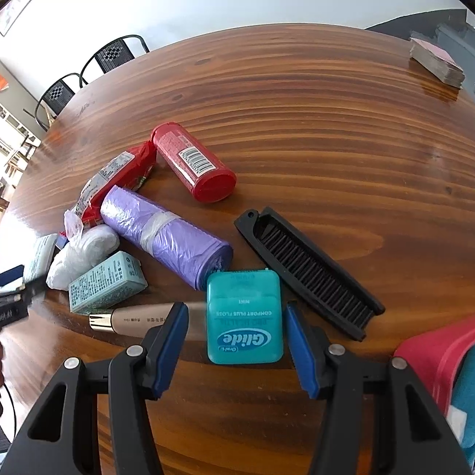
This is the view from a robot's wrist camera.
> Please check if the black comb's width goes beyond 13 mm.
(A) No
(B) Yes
B
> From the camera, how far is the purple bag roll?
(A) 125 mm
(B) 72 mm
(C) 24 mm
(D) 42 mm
A
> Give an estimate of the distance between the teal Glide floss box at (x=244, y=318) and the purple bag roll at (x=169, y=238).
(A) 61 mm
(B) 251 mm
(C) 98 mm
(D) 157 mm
A
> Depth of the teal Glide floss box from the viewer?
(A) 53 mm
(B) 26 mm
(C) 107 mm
C
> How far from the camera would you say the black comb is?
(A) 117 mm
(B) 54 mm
A
